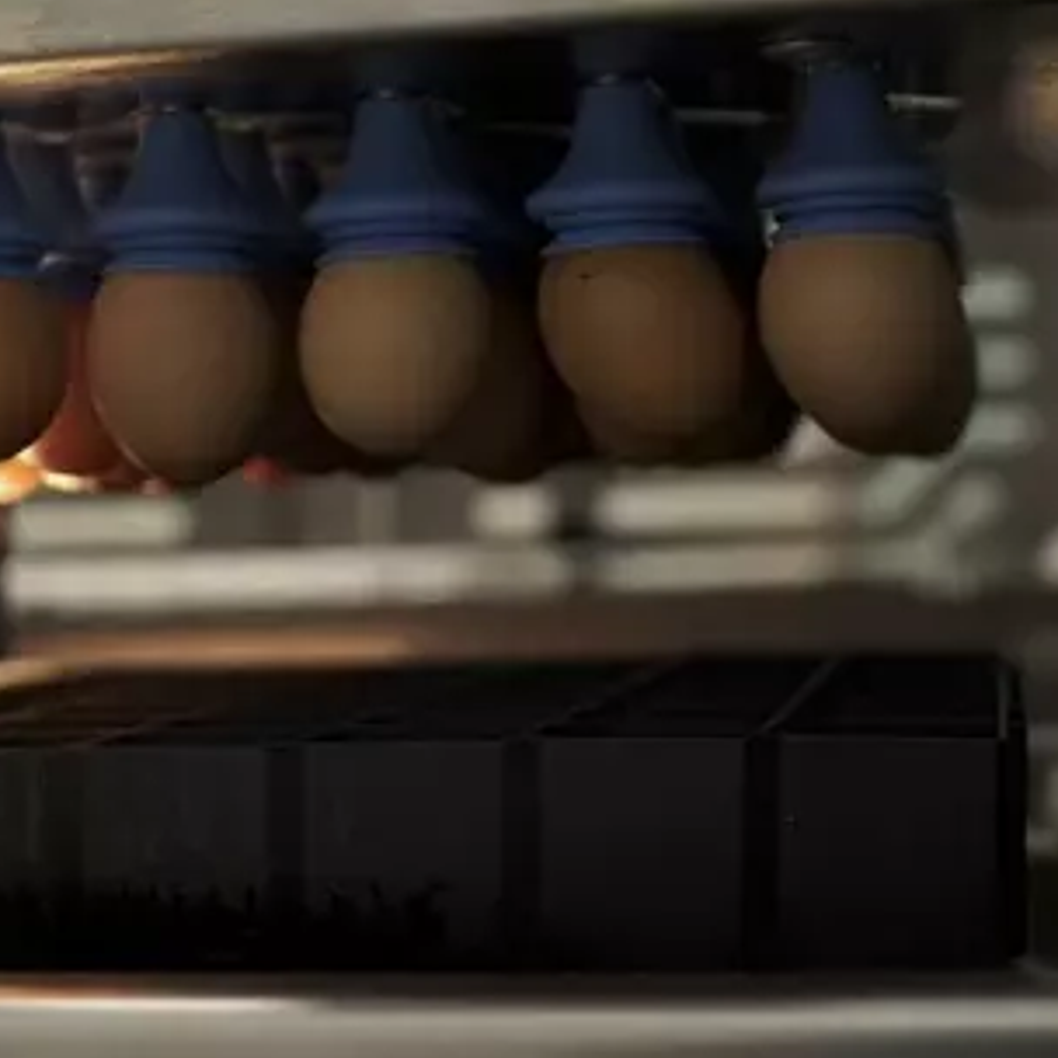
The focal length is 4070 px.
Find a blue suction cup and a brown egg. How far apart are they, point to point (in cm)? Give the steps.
Blue suction cup: pixel (624, 179), depth ≈ 85.2 cm
Brown egg: pixel (871, 339), depth ≈ 81.8 cm
Offset in the image plane ≈ 5.9 cm
Depth offset = 85.2 − 81.8 = 3.4 cm
Total distance = √(offset in the image plane² + depth offset²) = √(5.9² + 3.4²) = 6.8 cm
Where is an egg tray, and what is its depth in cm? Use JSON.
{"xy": [290, 826], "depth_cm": 84.9}
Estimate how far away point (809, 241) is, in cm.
83.2
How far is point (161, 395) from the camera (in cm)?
84.8
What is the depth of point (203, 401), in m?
0.85
